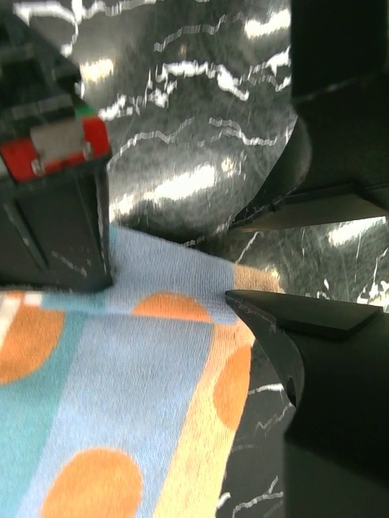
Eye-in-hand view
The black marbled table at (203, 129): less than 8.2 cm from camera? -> nope
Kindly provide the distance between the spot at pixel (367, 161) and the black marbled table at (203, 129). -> 13.1 cm
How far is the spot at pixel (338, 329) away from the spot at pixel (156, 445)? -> 11.6 cm
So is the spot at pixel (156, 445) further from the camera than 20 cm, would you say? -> nope
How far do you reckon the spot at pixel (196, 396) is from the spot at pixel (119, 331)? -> 5.0 cm
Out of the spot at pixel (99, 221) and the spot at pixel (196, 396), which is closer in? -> the spot at pixel (99, 221)
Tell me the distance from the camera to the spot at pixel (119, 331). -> 14.4 cm
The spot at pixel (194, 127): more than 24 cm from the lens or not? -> nope
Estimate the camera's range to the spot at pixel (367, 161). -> 5.6 cm
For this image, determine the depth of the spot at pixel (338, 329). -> 7.4 cm
